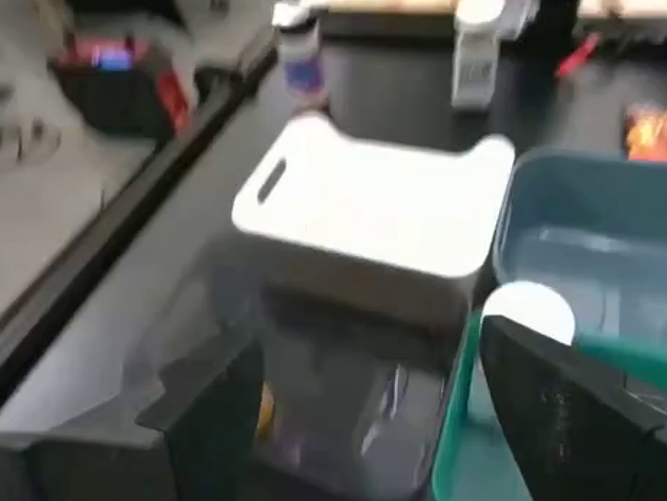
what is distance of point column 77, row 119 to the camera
232.9 cm
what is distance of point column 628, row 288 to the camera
36.1 cm
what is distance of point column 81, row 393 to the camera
37.8 cm
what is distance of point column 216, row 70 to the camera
61.9 cm
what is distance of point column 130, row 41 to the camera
184.5 cm
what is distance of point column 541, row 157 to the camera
35.6 cm
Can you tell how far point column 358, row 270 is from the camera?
33.3 cm
